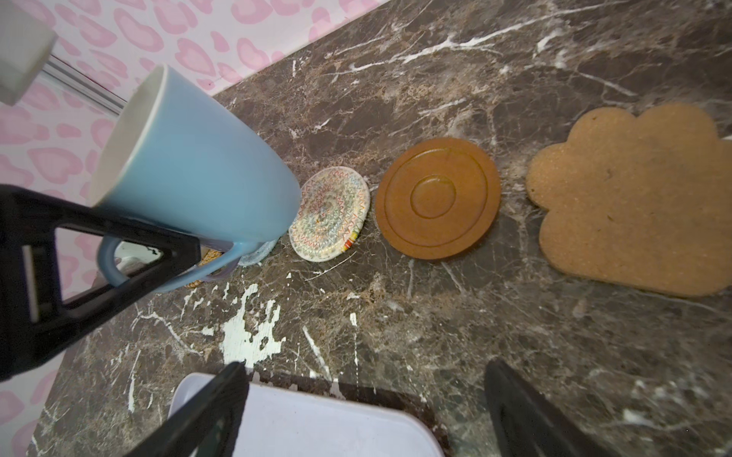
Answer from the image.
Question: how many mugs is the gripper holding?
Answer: just one

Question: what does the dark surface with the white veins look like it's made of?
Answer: it looks like marble or a marble-style stone.

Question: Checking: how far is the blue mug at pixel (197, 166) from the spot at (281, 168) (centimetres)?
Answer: 6 cm

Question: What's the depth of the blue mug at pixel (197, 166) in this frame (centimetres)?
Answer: 13 cm

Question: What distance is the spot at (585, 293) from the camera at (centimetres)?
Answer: 17 cm

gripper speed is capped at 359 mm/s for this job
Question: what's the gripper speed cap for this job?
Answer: it's capped at 359 mm/s.

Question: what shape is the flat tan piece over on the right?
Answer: it's shaped like a puffy cloud with rounded bumps.

